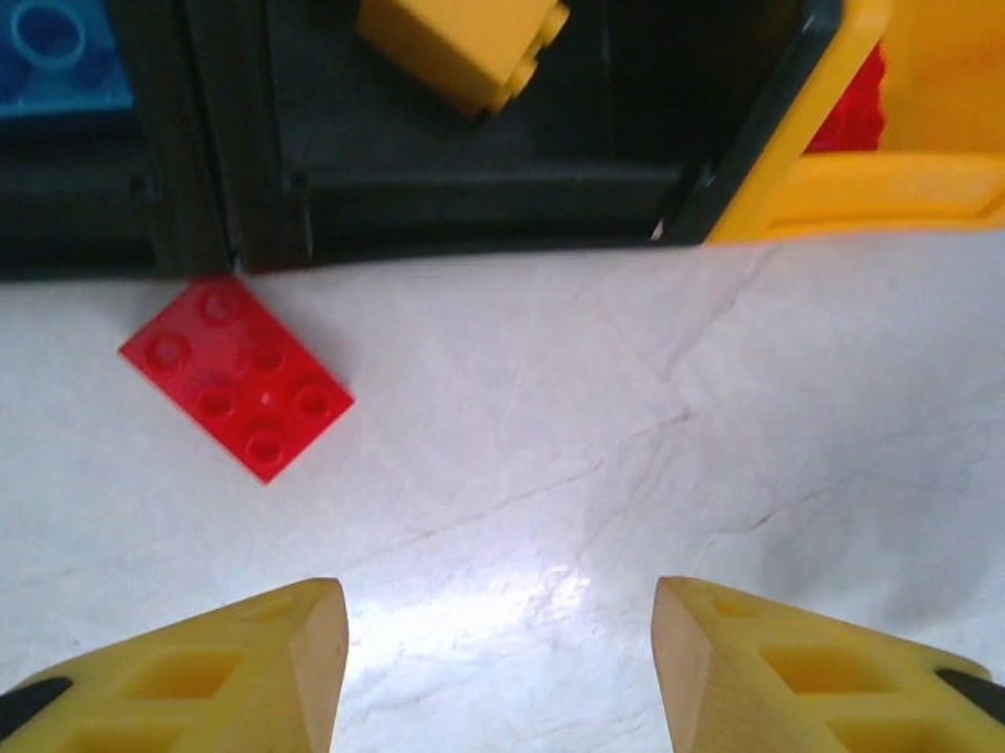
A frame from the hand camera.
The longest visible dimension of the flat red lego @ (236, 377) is 4.7 cm.
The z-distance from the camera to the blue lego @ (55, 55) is 12.9 cm.
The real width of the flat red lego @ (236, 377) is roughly 3.1 cm.
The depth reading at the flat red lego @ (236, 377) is 15.0 cm.
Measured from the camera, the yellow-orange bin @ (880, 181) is 17.2 cm away.
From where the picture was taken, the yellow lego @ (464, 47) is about 14.3 cm away.
